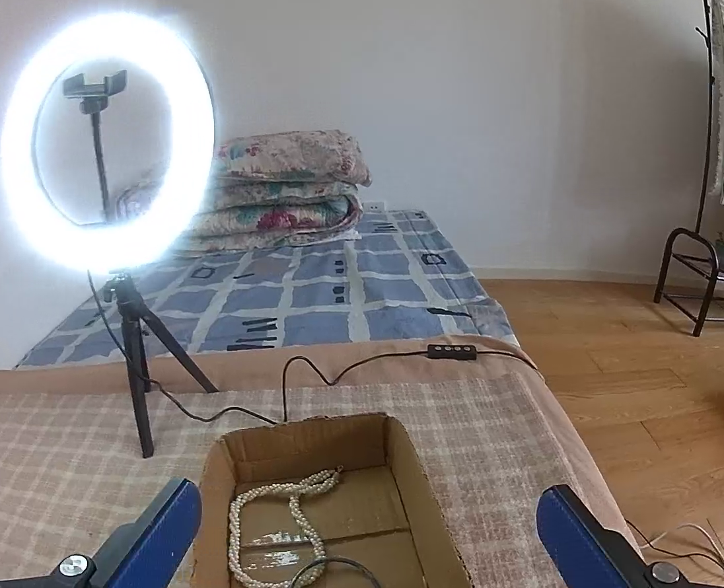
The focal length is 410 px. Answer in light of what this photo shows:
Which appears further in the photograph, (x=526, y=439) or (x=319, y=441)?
(x=526, y=439)

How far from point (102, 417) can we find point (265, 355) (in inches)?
10.03

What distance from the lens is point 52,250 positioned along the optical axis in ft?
1.149

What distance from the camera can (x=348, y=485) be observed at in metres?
0.345

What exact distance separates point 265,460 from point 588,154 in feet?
5.801

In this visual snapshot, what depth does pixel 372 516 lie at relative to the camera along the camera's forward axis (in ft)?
1.013

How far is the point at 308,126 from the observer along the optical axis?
149.1 centimetres

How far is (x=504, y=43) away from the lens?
1349mm

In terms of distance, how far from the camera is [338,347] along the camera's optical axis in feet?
1.928

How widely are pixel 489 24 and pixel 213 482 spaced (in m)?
1.742

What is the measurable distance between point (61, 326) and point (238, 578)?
2.810 feet

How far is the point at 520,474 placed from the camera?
344 mm

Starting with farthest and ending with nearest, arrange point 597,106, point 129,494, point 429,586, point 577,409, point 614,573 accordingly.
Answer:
1. point 597,106
2. point 577,409
3. point 129,494
4. point 429,586
5. point 614,573

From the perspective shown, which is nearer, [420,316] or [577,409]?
[420,316]

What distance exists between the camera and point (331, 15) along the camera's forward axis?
1.324m

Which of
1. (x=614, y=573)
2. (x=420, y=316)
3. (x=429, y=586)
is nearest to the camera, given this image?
(x=614, y=573)

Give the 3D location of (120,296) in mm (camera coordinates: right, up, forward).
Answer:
(-269, 7, 399)

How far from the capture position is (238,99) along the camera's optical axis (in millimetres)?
1433

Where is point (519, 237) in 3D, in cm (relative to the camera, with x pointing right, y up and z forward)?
(67.8, 26.3, 167.2)

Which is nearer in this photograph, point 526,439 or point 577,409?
point 526,439

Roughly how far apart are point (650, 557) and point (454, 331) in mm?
578

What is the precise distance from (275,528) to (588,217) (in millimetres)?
1812

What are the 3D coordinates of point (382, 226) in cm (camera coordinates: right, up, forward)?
(6.6, 22.3, 133.6)
